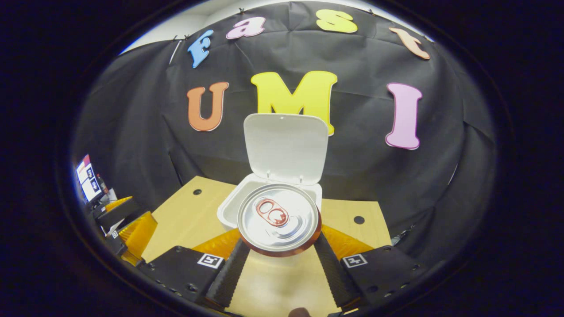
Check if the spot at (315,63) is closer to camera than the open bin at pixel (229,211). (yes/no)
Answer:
No
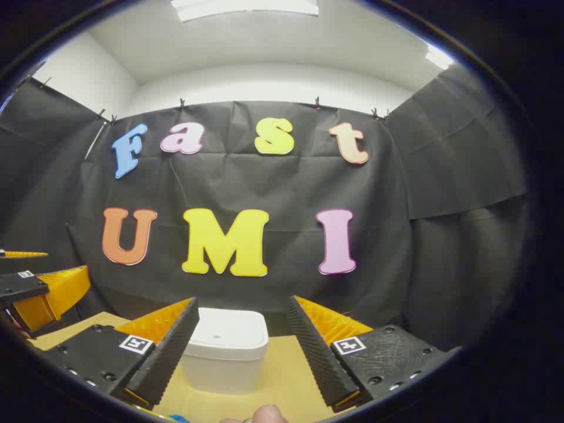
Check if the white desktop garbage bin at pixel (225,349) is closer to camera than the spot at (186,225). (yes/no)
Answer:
Yes
